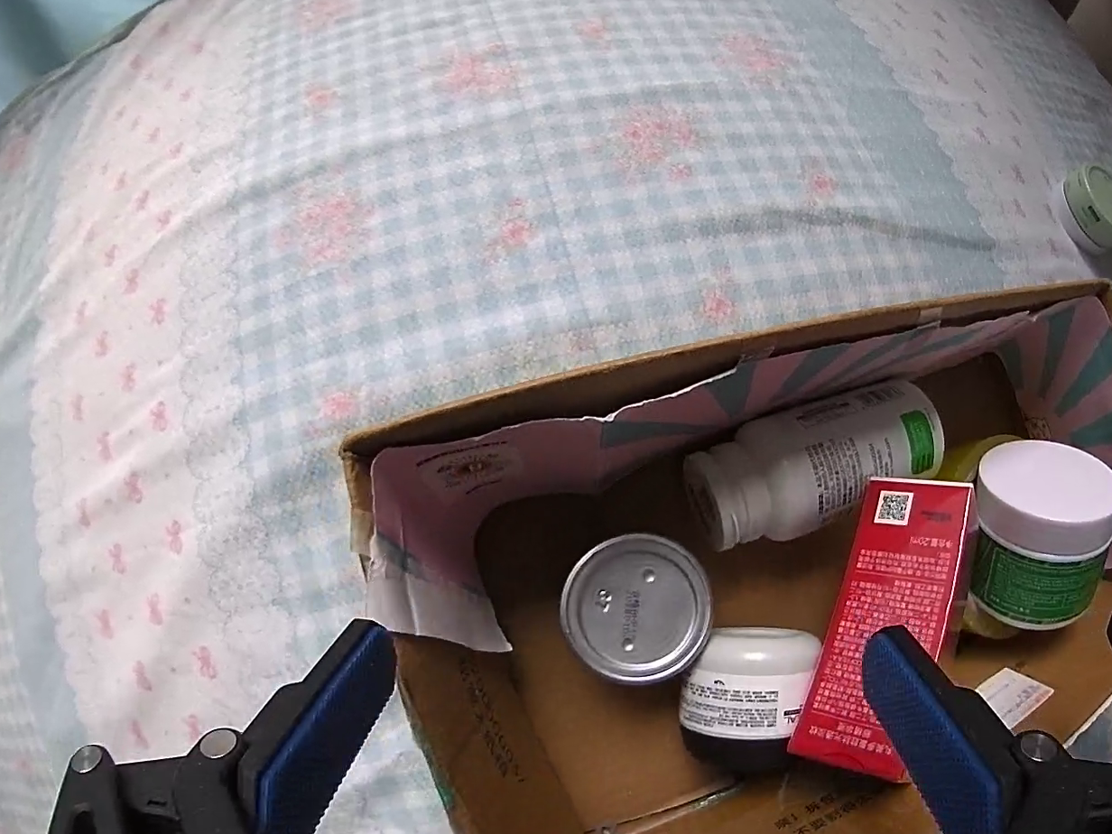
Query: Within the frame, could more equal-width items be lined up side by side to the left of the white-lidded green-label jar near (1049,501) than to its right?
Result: yes
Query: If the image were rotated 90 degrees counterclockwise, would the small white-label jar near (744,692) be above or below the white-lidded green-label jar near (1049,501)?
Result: below
